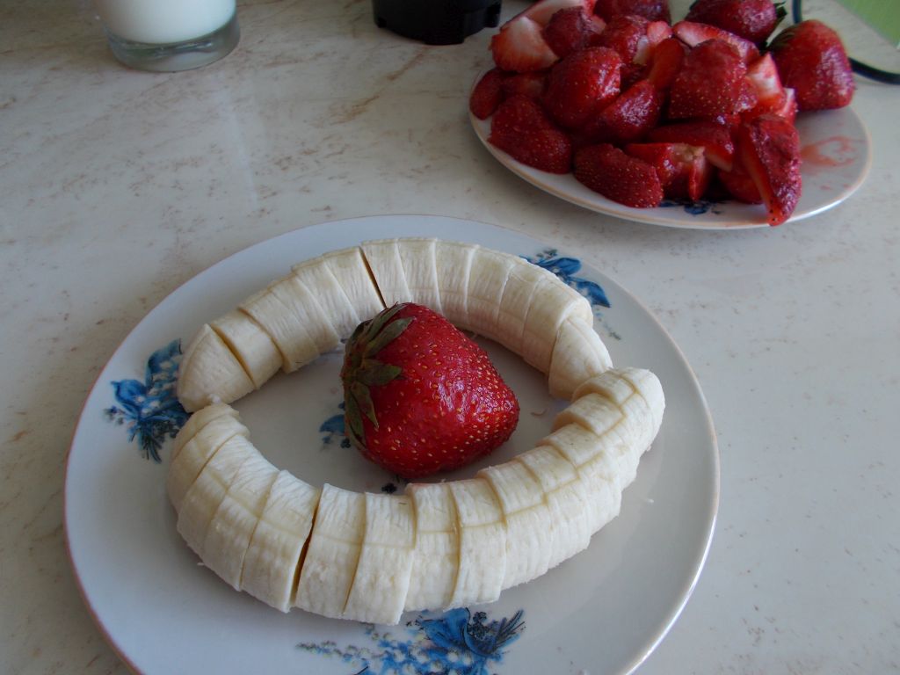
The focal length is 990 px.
greater camera distance (the cut strawberry half at x=772, y=163, the peeled banana at x=422, y=519): The cut strawberry half.
the white plate with blue floral pattern at x=820, y=177 camera range: 42.9 centimetres.
the red strawberry at x=422, y=394_width: 4.8 centimetres.
